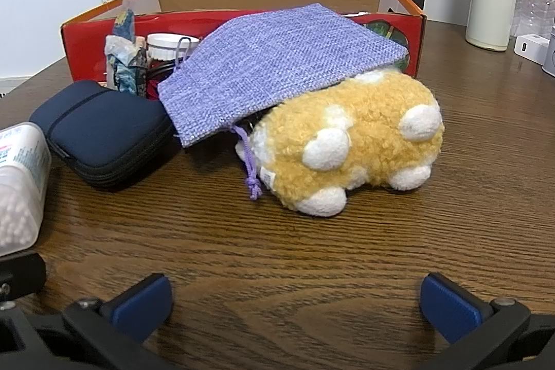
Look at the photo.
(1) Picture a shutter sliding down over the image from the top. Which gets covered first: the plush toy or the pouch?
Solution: the pouch
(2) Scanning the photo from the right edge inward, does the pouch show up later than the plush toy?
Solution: yes
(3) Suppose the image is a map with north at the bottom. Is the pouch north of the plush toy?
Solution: no
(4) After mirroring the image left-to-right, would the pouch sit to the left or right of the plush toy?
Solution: right
